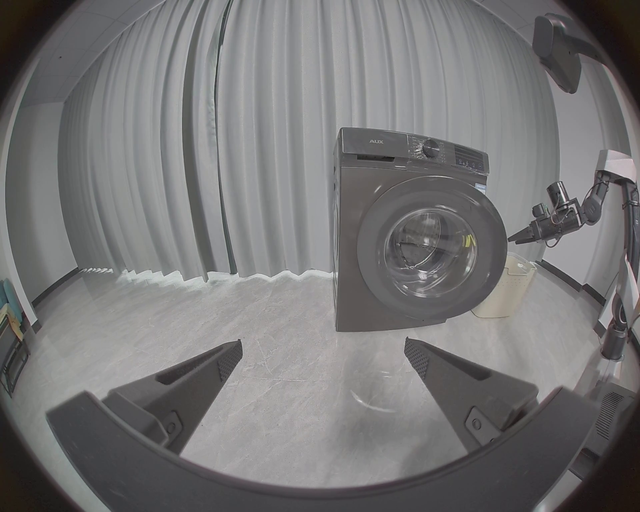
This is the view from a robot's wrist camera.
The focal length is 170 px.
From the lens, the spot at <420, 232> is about 60.1 centimetres away.
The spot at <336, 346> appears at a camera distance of 72.0 centimetres.
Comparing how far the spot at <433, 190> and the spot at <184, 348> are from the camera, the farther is the spot at <184, 348>.
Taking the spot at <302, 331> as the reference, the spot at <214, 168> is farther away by 12.1 centimetres.
